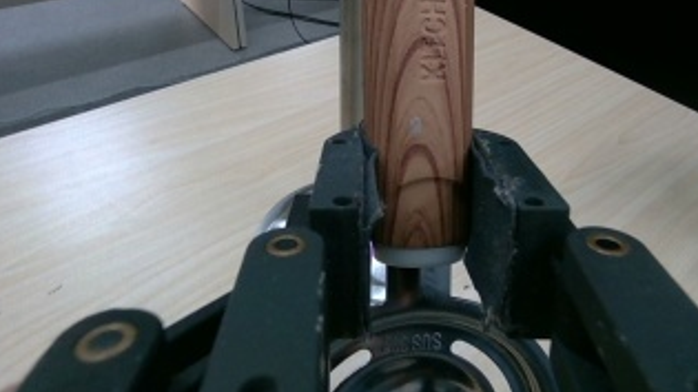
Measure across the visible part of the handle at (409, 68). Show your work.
Actual size: about 2.4 cm
Edge pixels: (364, 68), (473, 68)
Size in pixels = 473 - 364 = 109 px
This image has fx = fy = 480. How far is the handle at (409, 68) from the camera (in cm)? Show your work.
Depth = focal length * actual size / size in pixels = 480 * 2.4 / 109 = 10.6 cm
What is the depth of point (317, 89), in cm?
53.7
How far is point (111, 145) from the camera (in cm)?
44.2
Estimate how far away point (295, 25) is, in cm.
215.0
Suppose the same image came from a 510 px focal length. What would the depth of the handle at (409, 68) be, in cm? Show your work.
Depth = focal length * actual size / size in pixels = 510 * 2.4 / 109 = 11.2 cm
